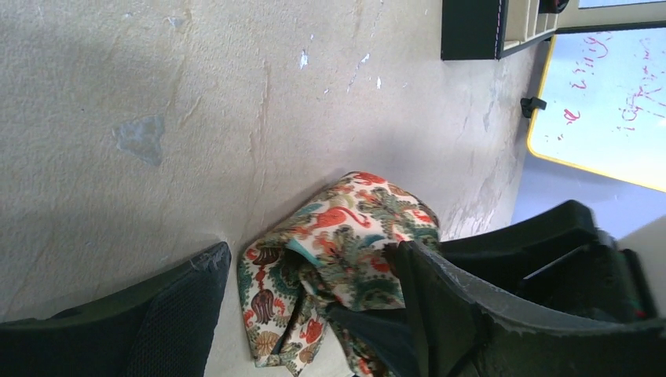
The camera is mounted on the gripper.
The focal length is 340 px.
With the point at (75, 195) as zero, what's the depth of the point at (166, 202)? Use inches.
~0.9 in
With the point at (27, 261) as zero, what's the depth of the point at (265, 115)? Use inches.
~2.2 in
With the point at (131, 255) as zero, what's the depth of the point at (413, 182)? Use inches.
~6.9 in
Does the gap between the lens and the point at (100, 188) exceed 3 in?
yes
How far is the point at (27, 261) to the point at (100, 188)? Use inches.
~1.1 in
Measure the point at (75, 195) to the point at (413, 182), straight line. Use inches.
~9.5 in
